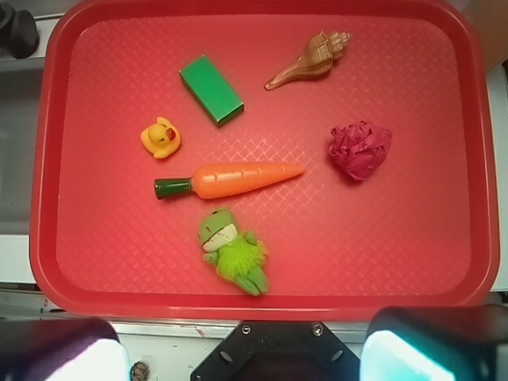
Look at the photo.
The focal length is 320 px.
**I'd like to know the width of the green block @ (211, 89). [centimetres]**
Something like 3.2 centimetres.

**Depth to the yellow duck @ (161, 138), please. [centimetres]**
It's about 28.4 centimetres away.

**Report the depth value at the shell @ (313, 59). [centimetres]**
28.2 centimetres from the camera.

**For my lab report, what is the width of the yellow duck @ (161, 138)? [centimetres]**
3.3 centimetres, roughly.

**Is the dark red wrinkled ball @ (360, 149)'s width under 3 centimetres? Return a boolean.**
false

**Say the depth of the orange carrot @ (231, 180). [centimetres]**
Somewhere near 27.5 centimetres.

